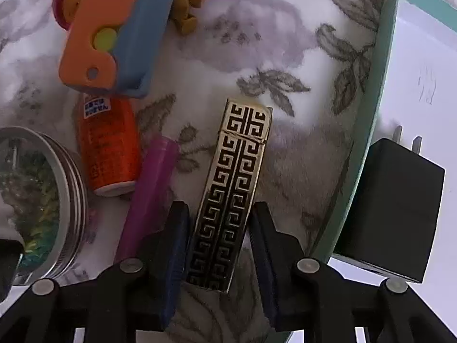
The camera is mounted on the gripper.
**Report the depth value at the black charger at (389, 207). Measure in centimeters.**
9.5 cm

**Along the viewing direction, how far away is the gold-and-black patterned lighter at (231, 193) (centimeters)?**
11.3 cm

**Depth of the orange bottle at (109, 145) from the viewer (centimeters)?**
11.7 cm

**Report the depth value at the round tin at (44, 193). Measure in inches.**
4.0 in

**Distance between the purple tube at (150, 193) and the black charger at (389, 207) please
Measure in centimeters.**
9.3 cm

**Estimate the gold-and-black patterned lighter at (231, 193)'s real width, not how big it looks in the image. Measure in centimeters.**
2.0 cm

